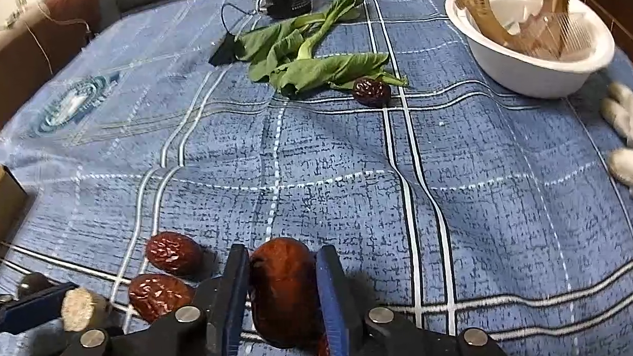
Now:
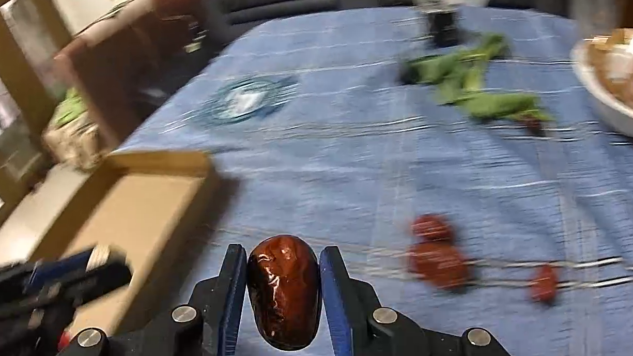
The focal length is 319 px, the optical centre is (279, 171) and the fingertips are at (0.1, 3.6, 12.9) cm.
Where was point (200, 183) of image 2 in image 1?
out of view
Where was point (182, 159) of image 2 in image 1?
out of view
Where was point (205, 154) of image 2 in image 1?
[7, 168]
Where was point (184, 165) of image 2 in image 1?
out of view
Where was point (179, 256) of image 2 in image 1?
out of view
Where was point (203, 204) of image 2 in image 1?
[2, 222]
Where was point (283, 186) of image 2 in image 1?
[63, 198]
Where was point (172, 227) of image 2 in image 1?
out of view
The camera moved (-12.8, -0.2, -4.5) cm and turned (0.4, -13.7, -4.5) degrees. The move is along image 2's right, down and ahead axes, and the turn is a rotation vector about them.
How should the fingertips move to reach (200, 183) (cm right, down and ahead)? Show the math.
Same point in image 1: out of view, so can't triangulate
Estimated depth ~ 28.7 cm
Right of the camera ~ -7.3 cm
Down from the camera ~ 1.1 cm
Offset = (right, down, depth) - fingertips = (-7.3, 1.1, 28.7) - (0.1, 3.6, 12.9) = (-7.4, -2.5, 15.8) cm
Would the fingertips close on that exact spot? no
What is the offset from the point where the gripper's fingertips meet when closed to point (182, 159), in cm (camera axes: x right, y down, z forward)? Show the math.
Same point in image 1: out of view, so can't triangulate
Estimated depth ~ 33.9 cm
Right of the camera ~ -10.7 cm
Down from the camera ~ -1.4 cm
Offset = (right, down, depth) - fingertips = (-10.7, -1.4, 33.9) - (0.1, 3.6, 12.9) = (-10.8, -5.0, 21.0) cm
Would the fingertips close on that exact spot? no
